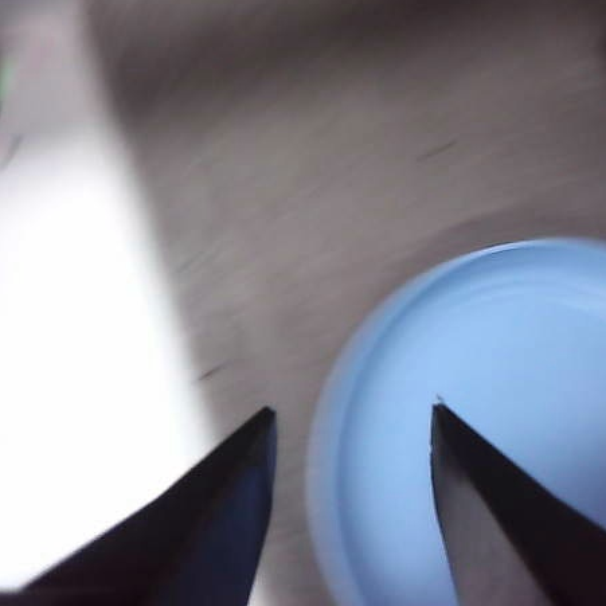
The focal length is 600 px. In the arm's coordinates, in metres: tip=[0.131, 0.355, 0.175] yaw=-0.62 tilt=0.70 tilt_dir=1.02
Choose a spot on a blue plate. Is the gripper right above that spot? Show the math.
Blue plate: at (590, 358)
Going straight down, the gripper lands at: (368, 456)
Offset right in the image ≈ 0.099 m
Offset up in the image ≈ 0.044 m
Image right, in the arm's axes = (cos(yaw), sin(yaw)) = (cos(-0.62), sin(-0.62)) = (0.814, -0.581)
Image up, in the arm's axes = (-sin(yaw), cos(yaw)) = (0.581, 0.814)
Move = offset right × image right + offset up × image up = 0.099 × (0.814, -0.581) + 0.044 × (0.581, 0.814) = (0.106, -0.022) m
New position = tip + move = (0.131, 0.355) + (0.106, -0.022) = (0.237, 0.333) m
Length of the move = √(0.106² + (-0.022)²) = 0.108 m
Lined up (within 0.02 m)? 0.108 ≥ 0.02, so no
